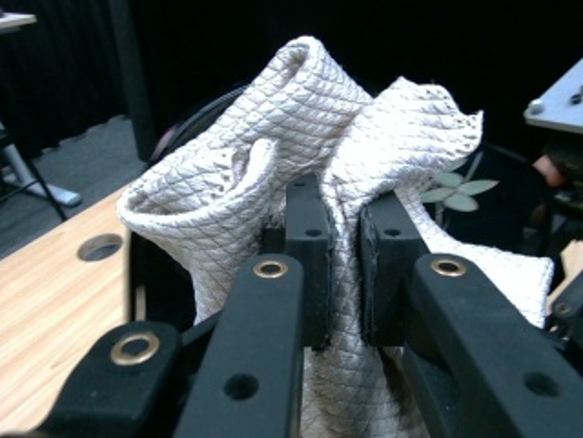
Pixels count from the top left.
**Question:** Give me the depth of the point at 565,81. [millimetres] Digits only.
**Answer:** 166

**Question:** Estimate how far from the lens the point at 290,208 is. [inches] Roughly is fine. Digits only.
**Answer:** 4

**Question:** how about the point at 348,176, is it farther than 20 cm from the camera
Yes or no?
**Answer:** no

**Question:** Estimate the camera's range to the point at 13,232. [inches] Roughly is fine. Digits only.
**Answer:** 61

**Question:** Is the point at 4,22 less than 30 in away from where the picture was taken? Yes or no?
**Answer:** no

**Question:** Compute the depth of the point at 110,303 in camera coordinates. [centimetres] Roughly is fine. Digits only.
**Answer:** 38

